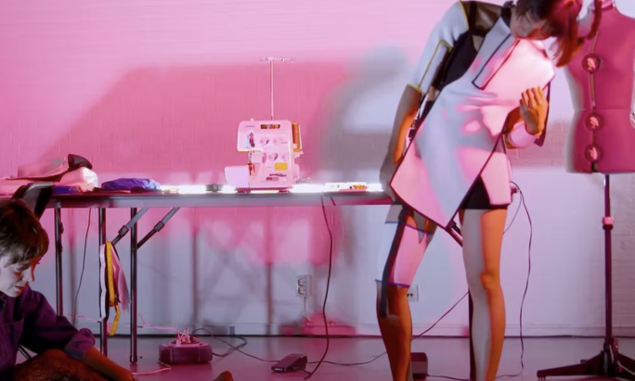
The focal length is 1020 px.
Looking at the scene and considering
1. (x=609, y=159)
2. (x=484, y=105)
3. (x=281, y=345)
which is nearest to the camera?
(x=484, y=105)

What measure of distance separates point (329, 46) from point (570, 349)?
1.96 m

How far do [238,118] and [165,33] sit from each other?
60cm

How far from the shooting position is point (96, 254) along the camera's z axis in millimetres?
5482

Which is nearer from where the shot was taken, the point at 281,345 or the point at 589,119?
the point at 589,119

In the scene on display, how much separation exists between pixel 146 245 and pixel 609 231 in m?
2.43

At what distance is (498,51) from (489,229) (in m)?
0.56

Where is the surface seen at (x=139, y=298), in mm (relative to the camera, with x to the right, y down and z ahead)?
(-968, 592, 5515)

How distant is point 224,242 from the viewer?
552cm

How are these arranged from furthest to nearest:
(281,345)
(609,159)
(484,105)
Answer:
(281,345) → (609,159) → (484,105)

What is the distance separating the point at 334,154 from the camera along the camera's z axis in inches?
216

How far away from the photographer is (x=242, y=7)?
5.47m

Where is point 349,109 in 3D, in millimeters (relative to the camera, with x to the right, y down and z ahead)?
(166, -426, 5457)

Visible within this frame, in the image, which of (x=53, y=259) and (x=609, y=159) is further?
(x=53, y=259)

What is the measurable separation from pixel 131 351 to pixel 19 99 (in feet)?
5.37

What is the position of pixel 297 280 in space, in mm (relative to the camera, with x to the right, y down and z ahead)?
(-108, 483, 5489)

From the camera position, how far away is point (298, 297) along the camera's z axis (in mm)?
5495

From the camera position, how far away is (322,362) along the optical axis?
4684mm

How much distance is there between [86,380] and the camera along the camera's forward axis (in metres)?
2.63

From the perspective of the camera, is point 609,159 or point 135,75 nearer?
point 609,159

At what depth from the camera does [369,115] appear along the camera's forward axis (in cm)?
546

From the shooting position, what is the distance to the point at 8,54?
5.51m

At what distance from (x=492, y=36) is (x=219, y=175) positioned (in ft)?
8.32
